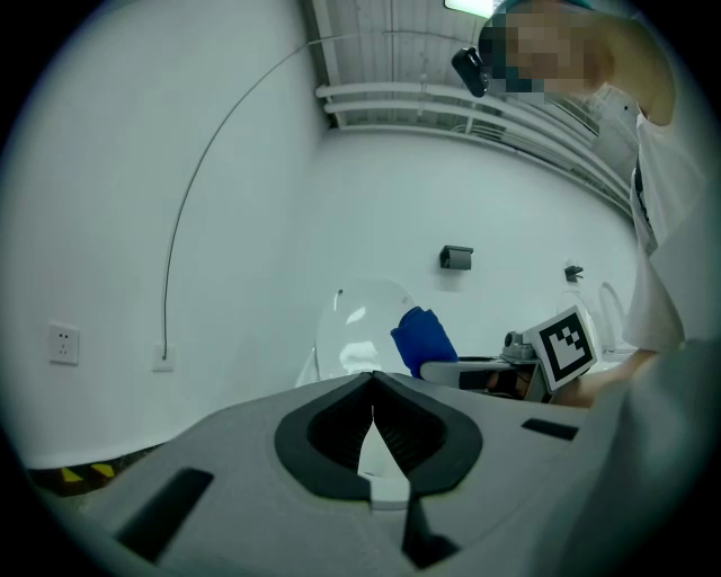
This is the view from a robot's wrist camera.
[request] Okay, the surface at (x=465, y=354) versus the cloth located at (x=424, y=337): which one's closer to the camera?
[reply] the cloth located at (x=424, y=337)
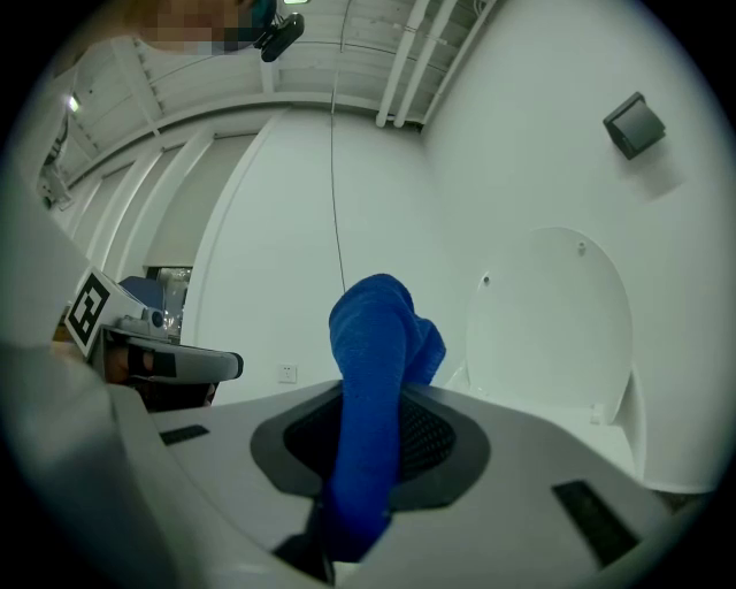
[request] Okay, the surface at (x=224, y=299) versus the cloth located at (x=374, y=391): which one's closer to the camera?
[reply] the cloth located at (x=374, y=391)
